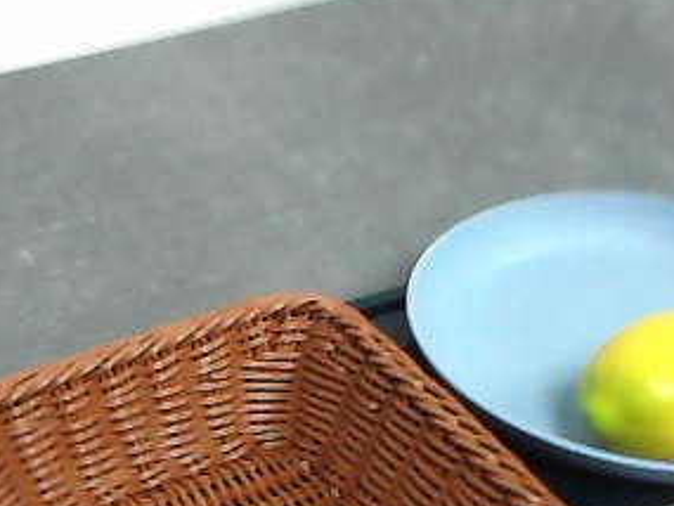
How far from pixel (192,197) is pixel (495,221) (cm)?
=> About 17.5 centimeters.
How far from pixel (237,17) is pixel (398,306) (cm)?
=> About 37.2 centimeters.
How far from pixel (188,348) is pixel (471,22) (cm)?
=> About 48.6 centimeters.
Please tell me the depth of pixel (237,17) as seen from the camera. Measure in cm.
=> About 83.6 centimeters.
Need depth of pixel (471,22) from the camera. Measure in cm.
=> About 83.6 centimeters.
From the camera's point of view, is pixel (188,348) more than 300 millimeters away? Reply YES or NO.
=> YES.
